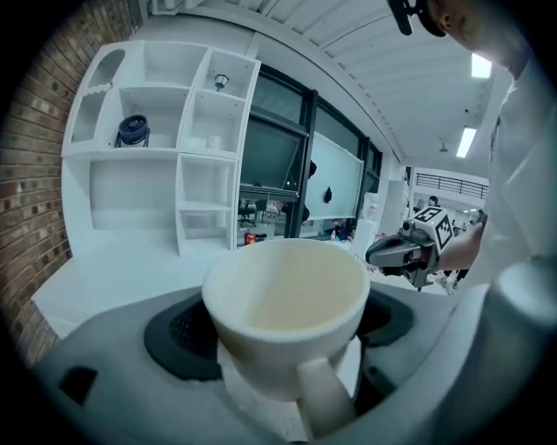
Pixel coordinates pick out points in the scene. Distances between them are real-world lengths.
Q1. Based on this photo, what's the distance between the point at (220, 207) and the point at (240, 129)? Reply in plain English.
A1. Approximately 418 mm.

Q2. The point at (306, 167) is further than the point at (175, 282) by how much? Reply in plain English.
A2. About 1162 mm further away.

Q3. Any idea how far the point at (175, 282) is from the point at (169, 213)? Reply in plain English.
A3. Somewhere around 543 mm.

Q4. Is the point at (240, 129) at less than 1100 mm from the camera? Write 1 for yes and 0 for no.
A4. 1

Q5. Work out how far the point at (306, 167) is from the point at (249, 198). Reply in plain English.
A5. They're about 822 mm apart.

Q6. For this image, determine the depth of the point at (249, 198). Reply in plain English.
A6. Around 1339 mm.

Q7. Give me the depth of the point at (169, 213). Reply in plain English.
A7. It's about 718 mm away.

